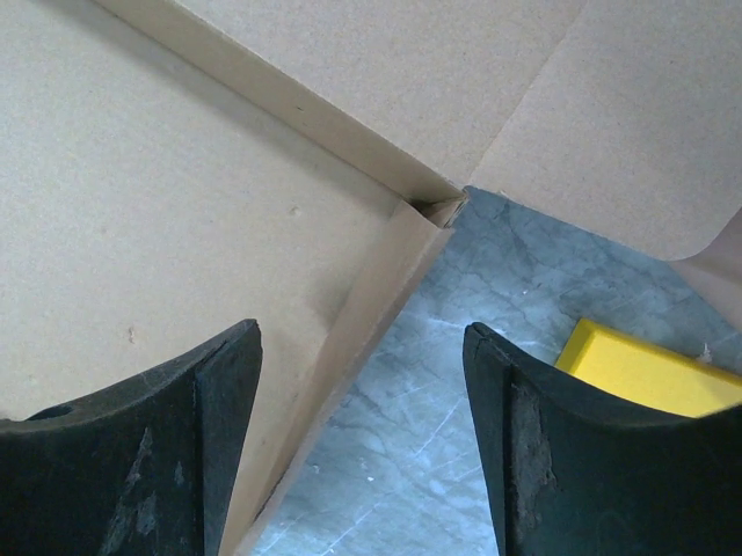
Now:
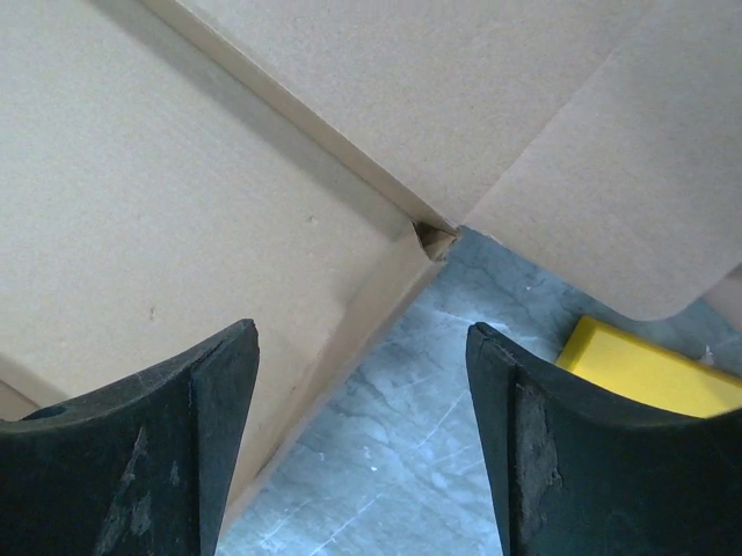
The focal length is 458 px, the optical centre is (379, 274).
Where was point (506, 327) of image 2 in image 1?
[502, 332]
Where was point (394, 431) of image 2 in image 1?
[390, 441]
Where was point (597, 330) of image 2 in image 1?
[596, 333]
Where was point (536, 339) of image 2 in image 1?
[533, 344]
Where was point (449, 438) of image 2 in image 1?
[446, 445]
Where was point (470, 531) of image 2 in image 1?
[469, 535]
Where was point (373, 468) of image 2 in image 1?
[370, 478]
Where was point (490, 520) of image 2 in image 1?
[489, 523]
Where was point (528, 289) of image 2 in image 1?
[524, 293]
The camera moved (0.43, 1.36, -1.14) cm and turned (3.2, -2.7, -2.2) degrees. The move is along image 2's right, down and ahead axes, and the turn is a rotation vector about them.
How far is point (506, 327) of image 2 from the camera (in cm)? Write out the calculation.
Match in image 1: (502, 332)
Lens distortion: small
Corrected for the turn = (502, 332) rotated by (-3.2, 2.7, 2.2) degrees = (524, 364)
Shift in y = 364 - 327 = 37 px
Pixels from centre = 364 - 274 = 90 px
Depth = (focal length * move down - pixels from centre * move ahead) / shift = (458 * 1.36 - 90 * (-1.14)) / 37 = (622.88 - (-102.6)) / 37 = 725.48 / 37 = 19.6 cm
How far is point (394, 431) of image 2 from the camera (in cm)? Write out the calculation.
Match in image 1: (390, 441)
Lens distortion: small
Corrected for the turn = (390, 441) rotated by (-3.2, 2.7, 2.2) degrees = (405, 472)
Shift in y = 472 - 431 = 41 px
Pixels from centre = 472 - 274 = 198 px
Depth = (focal length * move down - pixels from centre * move ahead) / shift = (458 * 1.36 - 198 * (-1.14)) / 41 = (622.88 - (-225.72)) / 41 = 848.6 / 41 = 20.7 cm
